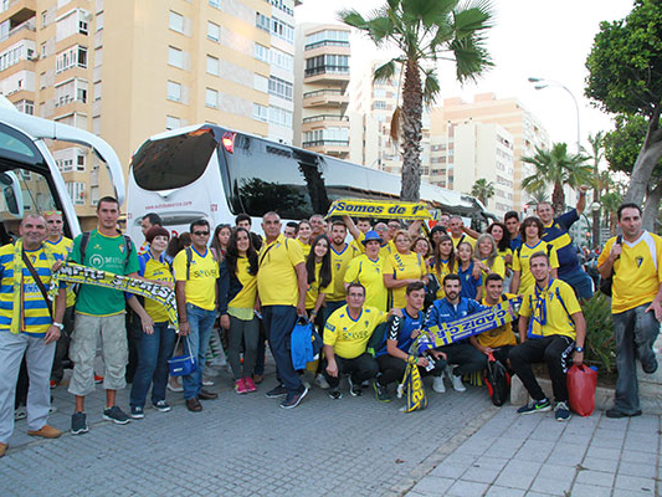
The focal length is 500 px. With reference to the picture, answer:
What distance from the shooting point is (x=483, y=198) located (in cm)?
7340

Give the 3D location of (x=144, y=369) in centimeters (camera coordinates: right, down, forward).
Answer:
(-180, 117, 490)

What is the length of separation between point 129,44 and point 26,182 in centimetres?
2874

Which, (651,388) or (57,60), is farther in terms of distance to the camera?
(57,60)

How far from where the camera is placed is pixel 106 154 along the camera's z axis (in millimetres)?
6952

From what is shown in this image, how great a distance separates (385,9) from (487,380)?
9656 millimetres

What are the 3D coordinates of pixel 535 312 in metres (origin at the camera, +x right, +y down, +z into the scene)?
(2.19, 0.68, 5.28)

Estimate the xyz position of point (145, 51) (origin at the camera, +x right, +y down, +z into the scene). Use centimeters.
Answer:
(-1119, -1192, 3069)

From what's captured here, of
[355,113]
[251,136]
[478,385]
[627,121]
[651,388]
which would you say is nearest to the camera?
[651,388]

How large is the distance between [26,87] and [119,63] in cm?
1238

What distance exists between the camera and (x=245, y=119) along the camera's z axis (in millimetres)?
36009

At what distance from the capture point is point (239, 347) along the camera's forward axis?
19.5ft

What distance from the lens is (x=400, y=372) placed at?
543 centimetres

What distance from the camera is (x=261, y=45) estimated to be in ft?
123

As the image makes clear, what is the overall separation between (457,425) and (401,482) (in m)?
1.41

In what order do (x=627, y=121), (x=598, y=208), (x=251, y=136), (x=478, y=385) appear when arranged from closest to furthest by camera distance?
(x=478, y=385) → (x=251, y=136) → (x=627, y=121) → (x=598, y=208)

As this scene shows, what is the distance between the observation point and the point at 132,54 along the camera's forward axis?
30.5 metres

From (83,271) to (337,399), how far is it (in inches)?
115

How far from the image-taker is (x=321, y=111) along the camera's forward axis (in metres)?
53.8

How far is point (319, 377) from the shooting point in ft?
20.0

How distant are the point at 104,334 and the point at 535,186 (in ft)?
118
